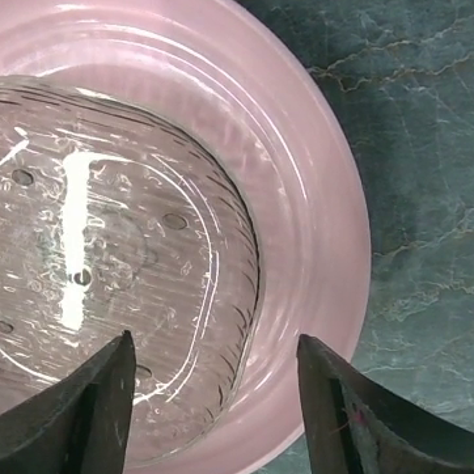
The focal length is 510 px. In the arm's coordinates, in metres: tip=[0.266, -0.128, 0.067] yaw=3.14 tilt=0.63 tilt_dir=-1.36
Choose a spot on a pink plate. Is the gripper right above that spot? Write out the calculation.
Pink plate: pixel (144, 36)
Spot straight below the gripper: (238, 301)
Offset right in the image ≈ -0.030 m
Offset up in the image ≈ 0.095 m
Image right, in the arm's axes = (cos(yaw), sin(yaw)) = (cos(3.14), sin(3.14)) = (-1.000, 0.002)
Image up, in the arm's axes = (-sin(yaw), cos(yaw)) = (-0.002, -1.000)
Move = offset right * image right + offset up * image up = -0.030 * (-1.000, 0.002) + 0.095 * (-0.002, -1.000) = (0.030, -0.095) m
Target = tip + move = (0.266, -0.128) + (0.030, -0.095) = (0.296, -0.223) m
Distance to move = sqrt(0.030^2 + (-0.095)^2) = 0.100 m
Lined up (within 0.02 m)? 0.100 >= 0.02, so no
